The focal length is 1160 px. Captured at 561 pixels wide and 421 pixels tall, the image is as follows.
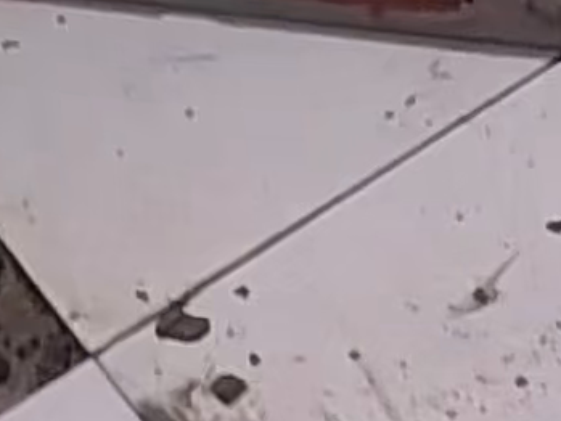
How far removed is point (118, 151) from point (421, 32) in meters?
0.173

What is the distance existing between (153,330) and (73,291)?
47 mm

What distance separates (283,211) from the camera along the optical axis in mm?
572

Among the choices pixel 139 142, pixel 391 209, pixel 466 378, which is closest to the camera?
pixel 466 378

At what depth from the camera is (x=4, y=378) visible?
575 mm

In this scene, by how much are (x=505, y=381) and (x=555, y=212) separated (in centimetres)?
9.5

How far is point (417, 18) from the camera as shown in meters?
0.622

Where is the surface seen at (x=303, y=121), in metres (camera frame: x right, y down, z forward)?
(0.012, -0.046, 0.605)

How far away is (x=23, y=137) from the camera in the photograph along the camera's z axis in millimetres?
618

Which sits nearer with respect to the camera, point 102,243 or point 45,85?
point 102,243

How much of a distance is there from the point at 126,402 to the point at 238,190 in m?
0.125

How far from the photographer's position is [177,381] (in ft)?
1.688

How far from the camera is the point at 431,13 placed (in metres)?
0.618

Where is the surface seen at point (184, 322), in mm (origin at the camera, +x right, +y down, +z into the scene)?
(-43, 51, 535)

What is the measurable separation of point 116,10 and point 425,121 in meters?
0.192

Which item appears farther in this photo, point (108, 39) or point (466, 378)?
point (108, 39)

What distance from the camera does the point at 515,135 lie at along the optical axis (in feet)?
1.896

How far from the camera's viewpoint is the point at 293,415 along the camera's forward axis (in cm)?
49.5

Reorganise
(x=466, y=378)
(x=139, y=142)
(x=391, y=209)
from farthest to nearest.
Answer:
(x=139, y=142) → (x=391, y=209) → (x=466, y=378)

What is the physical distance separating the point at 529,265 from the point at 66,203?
0.754ft

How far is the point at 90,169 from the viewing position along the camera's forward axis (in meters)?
0.608

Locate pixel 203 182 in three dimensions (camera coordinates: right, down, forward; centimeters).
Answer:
(-3.8, -1.4, 59.0)

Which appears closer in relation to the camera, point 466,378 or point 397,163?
point 466,378
